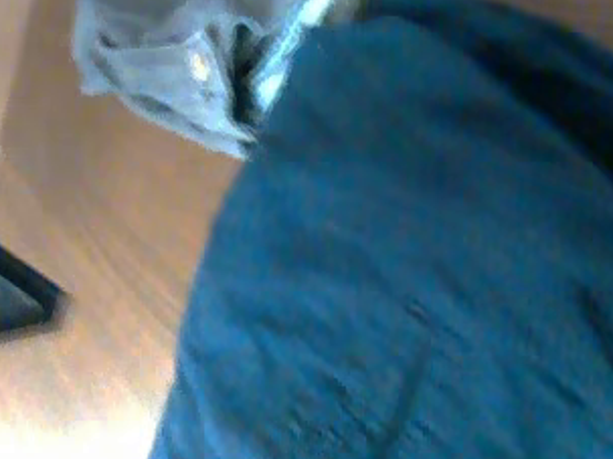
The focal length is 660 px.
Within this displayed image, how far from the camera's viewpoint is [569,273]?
0.164 meters

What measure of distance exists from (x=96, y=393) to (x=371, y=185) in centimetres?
33.6

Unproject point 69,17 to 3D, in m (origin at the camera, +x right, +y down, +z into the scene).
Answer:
(-0.225, -0.202, 0.643)

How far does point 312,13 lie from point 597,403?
0.668 feet

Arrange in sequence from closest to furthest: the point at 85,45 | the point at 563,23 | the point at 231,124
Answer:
the point at 563,23 → the point at 231,124 → the point at 85,45

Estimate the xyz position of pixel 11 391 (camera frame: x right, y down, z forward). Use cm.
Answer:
(-27.7, 15.2, 61.5)

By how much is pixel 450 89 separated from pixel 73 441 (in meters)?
0.416

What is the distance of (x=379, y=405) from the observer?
0.228 m

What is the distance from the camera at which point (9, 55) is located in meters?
0.763

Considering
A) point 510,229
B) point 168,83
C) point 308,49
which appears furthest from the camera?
point 168,83

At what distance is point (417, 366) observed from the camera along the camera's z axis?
0.214 metres

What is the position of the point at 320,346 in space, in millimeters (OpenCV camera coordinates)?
(6, 45, 249)

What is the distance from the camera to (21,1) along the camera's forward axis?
2.460ft

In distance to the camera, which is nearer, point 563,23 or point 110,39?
point 563,23

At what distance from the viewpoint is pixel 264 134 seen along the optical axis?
10.92 inches

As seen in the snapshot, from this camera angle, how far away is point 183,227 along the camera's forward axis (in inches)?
16.31

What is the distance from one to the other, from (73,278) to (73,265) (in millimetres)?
10

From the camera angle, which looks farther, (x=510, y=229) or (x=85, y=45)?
(x=85, y=45)

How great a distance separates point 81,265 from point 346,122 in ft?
1.179

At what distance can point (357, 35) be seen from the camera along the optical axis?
9.40 inches

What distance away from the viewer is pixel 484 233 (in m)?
0.179

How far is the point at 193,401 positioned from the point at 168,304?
0.406 ft

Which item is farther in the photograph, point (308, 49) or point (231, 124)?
point (231, 124)
